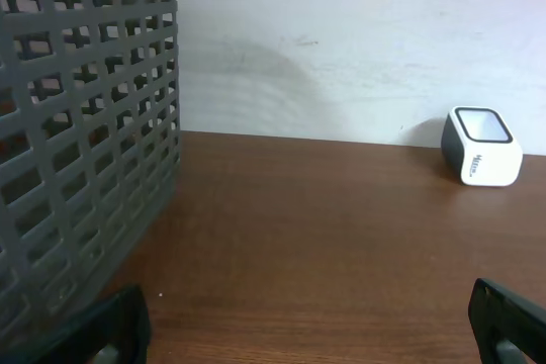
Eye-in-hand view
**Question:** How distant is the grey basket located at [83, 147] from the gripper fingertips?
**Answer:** about 22.1cm

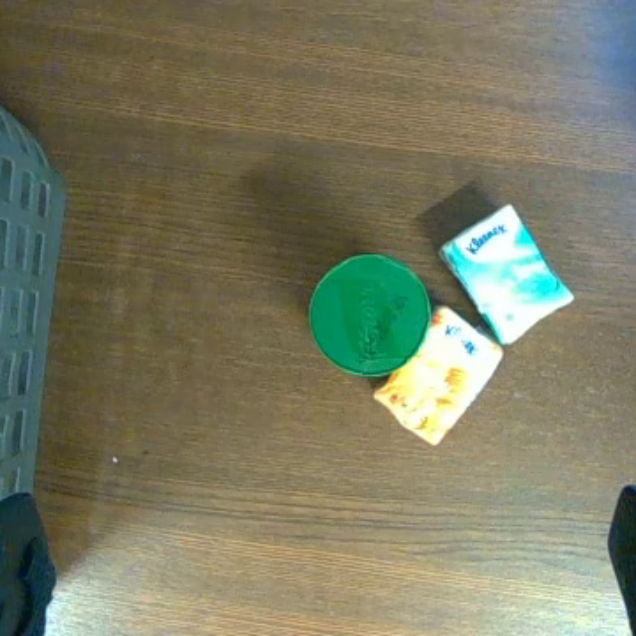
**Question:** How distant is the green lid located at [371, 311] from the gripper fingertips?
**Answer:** about 21.9cm

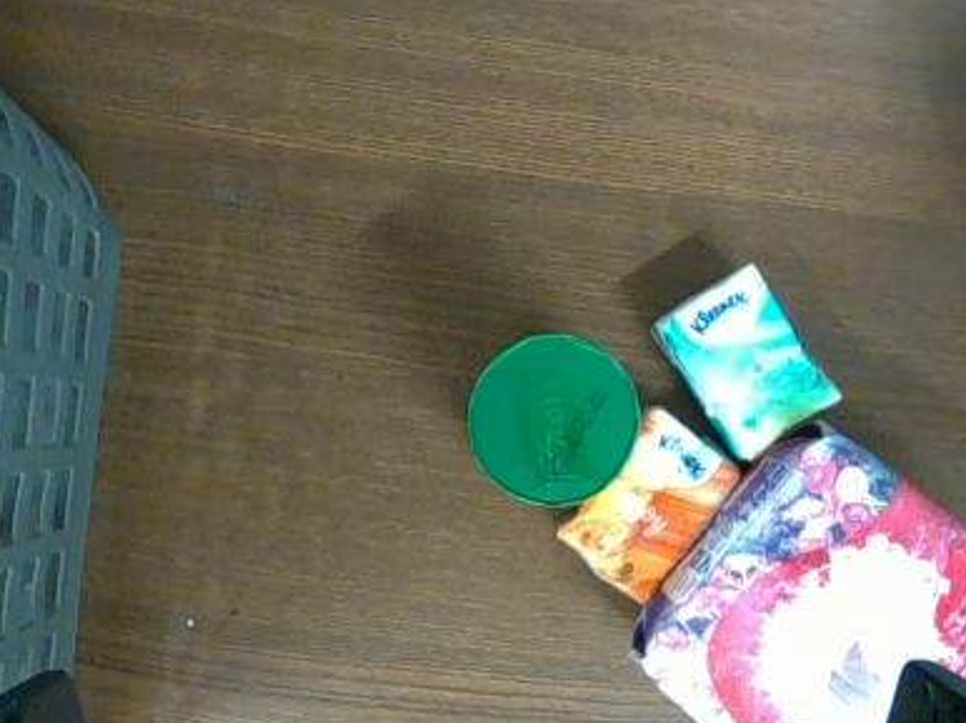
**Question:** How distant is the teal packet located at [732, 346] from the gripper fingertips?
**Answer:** about 29.4cm

